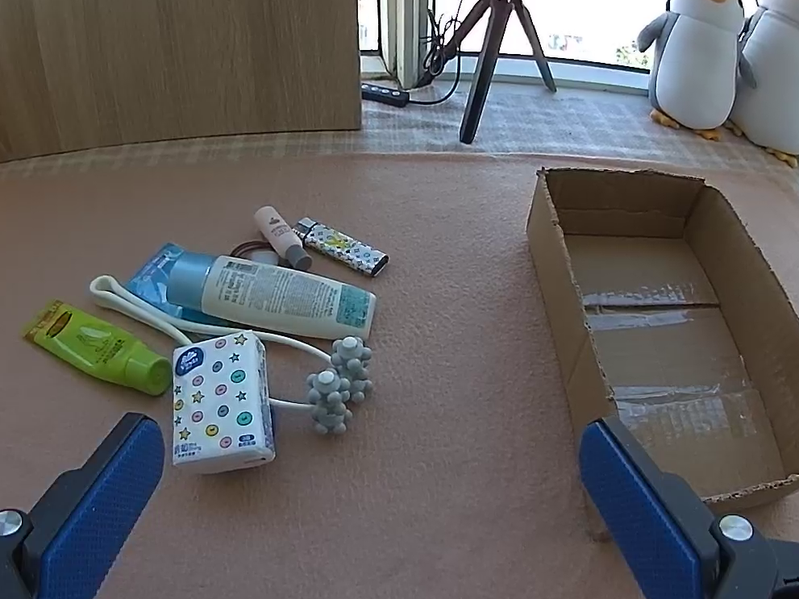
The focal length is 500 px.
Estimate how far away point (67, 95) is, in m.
0.486
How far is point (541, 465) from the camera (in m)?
0.264
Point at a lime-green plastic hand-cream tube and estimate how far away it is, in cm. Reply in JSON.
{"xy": [96, 347], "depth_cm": 31.5}
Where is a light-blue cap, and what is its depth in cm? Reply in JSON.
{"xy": [186, 280], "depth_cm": 32.5}
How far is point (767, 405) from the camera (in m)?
0.260
